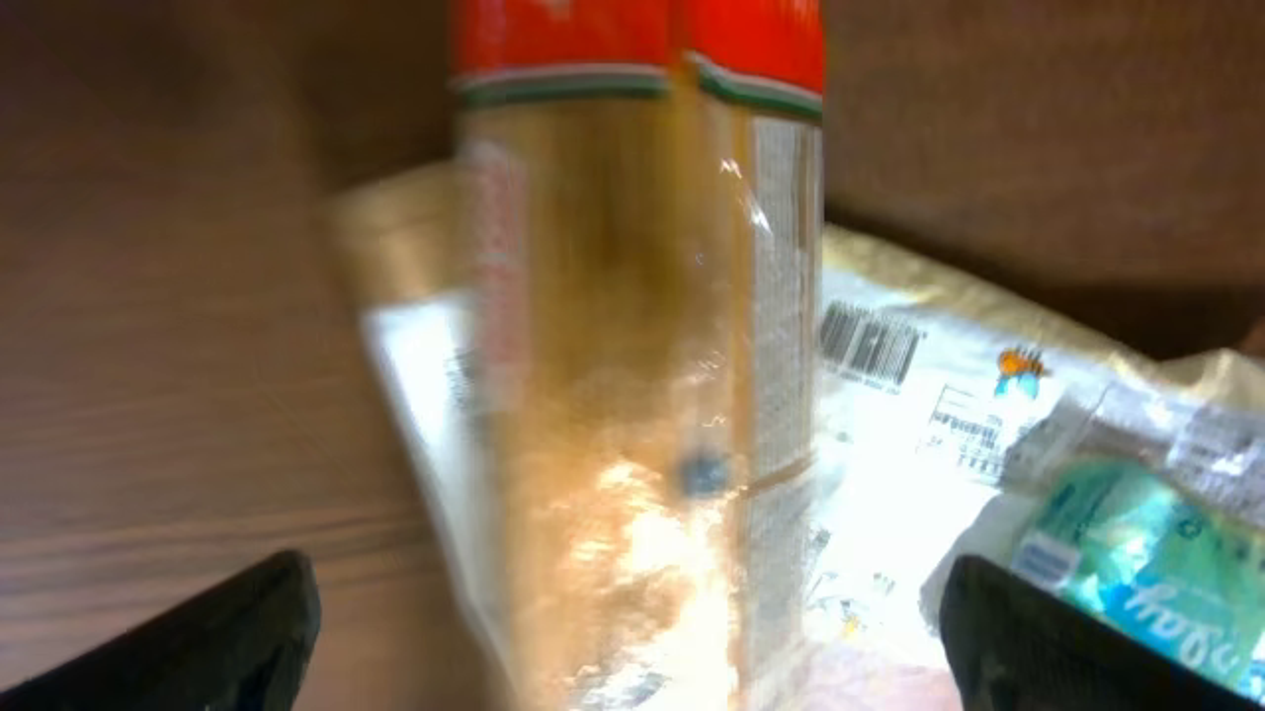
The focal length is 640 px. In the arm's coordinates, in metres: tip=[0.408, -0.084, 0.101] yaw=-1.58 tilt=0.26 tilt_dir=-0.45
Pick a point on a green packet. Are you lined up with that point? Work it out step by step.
Green packet: at (1131, 552)
Spot straight below the gripper: (589, 399)
Offset right in the image ≈ 0.136 m
Offset up in the image ≈ -0.028 m
Image right, in the arm's axes = (cos(yaw), sin(yaw)) = (cos(-1.58), sin(-1.58)) = (-0.009, -1.000)
Image up, in the arm's axes = (-sin(yaw), cos(yaw)) = (1.000, -0.009)
Move = offset right × image right + offset up × image up = 0.136 × (-0.009, -1.000) + (-0.028) × (1.000, -0.009) = (-0.029, -0.136) m
Goal = tip + move = (0.408, -0.084) + (-0.029, -0.136) = (0.379, -0.220) m
Length of the move = √((-0.029)² + (-0.136)²) = 0.139 m
Lined up (within 0.02 m)? 0.139 ≥ 0.02, so no
